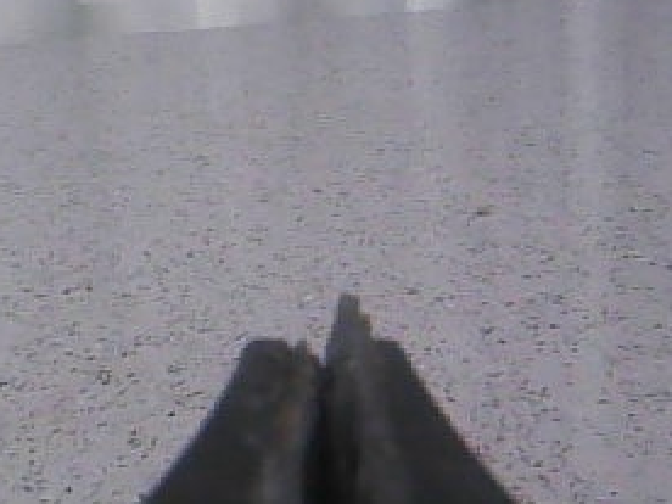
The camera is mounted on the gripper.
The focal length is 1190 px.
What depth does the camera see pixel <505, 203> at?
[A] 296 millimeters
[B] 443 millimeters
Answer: [B] 443 millimeters
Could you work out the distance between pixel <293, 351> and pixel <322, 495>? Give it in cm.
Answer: 1.6 centimeters
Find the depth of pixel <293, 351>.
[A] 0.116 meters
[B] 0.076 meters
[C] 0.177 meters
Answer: [A] 0.116 meters
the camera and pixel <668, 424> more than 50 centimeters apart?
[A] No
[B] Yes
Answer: [A] No
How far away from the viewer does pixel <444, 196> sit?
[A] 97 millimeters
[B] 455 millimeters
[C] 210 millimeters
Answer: [B] 455 millimeters
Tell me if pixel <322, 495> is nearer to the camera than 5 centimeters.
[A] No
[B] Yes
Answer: [A] No
